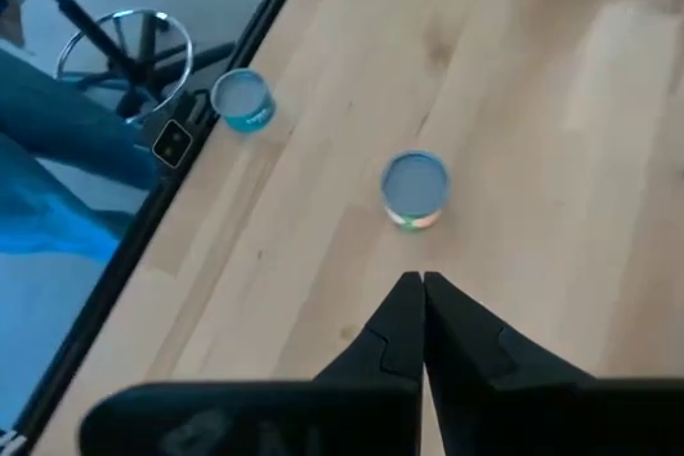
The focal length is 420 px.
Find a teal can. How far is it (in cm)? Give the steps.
Pixel: (244, 103)
Opposite edges: (222, 76), (266, 124)
Span in pixels = sqrt((266 - 222)**2 + (124 - 76)**2) = 65 px
True span ~ 7.3 cm
Depth = focal length * true span / span in pixels = 420 * 7.3 / 65 = 47.2 cm
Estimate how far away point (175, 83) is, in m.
1.446
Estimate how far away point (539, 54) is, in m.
0.487
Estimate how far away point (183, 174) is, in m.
0.478
